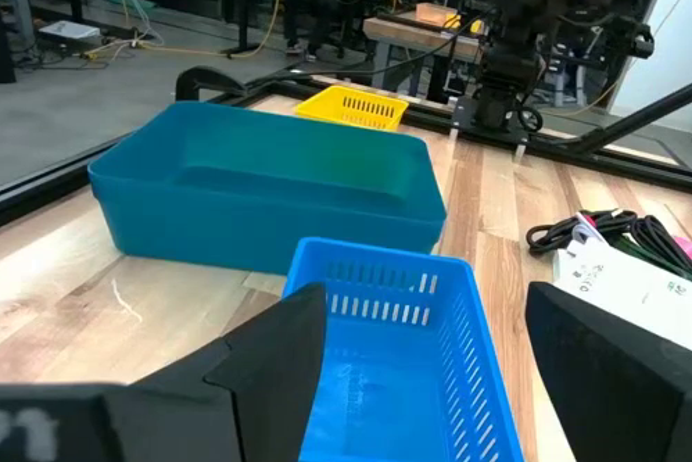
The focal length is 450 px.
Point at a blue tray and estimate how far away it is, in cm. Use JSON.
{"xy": [228, 181], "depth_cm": 46.2}
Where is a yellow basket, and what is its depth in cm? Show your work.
Location: (341, 104)
Edge pixels: (308, 99), (401, 116)
Apparent size = sqrt((401 - 308)**2 + (116 - 99)**2) = 95 px
Real size ~ 13.1 cm
Distance = focal length * real size / apparent size = 450 * 13.1 / 95 = 62.1 cm
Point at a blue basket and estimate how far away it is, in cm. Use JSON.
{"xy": [409, 405], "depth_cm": 26.0}
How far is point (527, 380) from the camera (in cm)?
30.1
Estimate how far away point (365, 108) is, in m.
0.656
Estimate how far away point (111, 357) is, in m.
0.257
